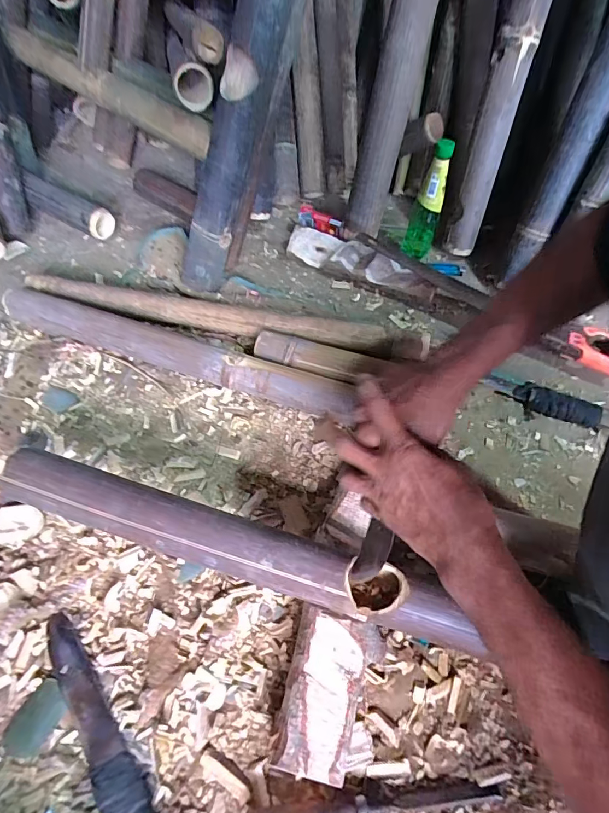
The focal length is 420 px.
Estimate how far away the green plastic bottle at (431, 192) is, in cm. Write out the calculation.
Endpoints: (449, 138), (412, 258)
Actual size ≈ 23.8 cm
Size in pixels = sqrt((449 - 412)^2 + (258 - 138)^2) = 126 px
Distance = focal length * actual size / size in pixels = 420 * 23.8 / 126 = 79.3 cm
